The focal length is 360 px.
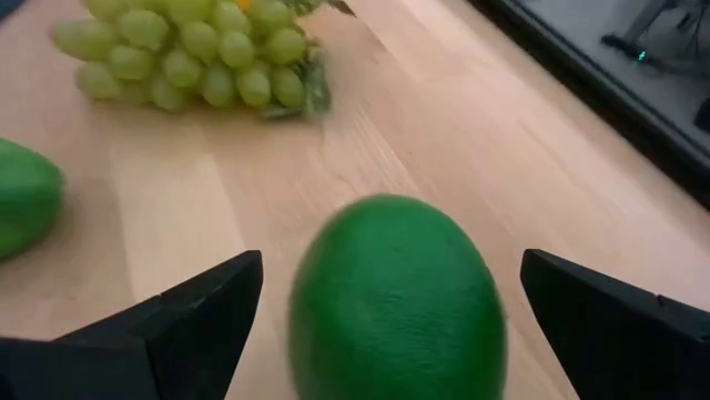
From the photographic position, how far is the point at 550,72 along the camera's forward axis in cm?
28.1

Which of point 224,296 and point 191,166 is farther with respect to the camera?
point 191,166

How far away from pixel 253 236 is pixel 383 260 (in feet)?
0.285

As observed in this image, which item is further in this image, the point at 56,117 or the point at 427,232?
the point at 56,117

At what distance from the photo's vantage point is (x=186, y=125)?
0.199m

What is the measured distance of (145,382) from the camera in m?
0.057

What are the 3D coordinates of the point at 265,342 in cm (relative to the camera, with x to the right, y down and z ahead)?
(-3.6, 5.5, 14.1)

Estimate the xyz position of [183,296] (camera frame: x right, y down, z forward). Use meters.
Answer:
(-0.035, 0.019, 0.073)

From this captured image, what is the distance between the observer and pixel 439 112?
0.770ft

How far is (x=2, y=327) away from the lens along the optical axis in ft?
0.430

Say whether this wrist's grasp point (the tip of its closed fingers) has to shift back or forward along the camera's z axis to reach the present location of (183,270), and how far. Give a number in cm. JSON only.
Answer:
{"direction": "forward", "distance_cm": 4.3}

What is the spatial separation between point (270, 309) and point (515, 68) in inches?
10.01

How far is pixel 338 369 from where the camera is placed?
0.299 feet

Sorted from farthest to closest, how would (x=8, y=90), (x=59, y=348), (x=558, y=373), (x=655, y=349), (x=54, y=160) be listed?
(x=8, y=90)
(x=54, y=160)
(x=558, y=373)
(x=655, y=349)
(x=59, y=348)

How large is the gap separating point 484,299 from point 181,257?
0.126 m

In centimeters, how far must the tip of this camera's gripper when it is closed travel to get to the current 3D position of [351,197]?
8.1

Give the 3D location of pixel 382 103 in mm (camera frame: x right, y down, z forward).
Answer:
(17, -63, 232)

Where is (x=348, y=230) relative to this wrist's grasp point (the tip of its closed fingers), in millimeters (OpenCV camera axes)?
(-13, -10, 1)

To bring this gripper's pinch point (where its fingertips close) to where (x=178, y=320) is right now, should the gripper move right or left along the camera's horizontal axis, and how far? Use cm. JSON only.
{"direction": "left", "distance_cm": 4.3}

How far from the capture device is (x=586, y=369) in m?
0.080

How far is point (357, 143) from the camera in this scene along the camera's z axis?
20.9 cm

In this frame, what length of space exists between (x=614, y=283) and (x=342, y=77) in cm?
20.4

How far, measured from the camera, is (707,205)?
217 mm

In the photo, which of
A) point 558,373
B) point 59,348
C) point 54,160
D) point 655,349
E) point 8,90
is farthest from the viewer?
point 8,90

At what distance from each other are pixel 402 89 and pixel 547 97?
11.1 cm

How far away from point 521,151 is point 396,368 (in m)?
0.182
